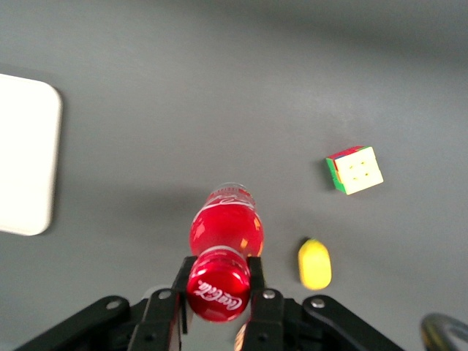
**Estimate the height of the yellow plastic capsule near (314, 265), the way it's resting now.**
Around 4.8 cm

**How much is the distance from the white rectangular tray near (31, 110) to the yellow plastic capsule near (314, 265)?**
Around 47.0 cm

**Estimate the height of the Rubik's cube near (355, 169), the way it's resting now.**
Around 4.1 cm

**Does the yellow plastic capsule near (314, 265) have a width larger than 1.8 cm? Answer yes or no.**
Yes

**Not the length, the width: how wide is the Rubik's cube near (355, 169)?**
Around 6.1 cm

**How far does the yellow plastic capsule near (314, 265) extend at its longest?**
Around 7.0 cm

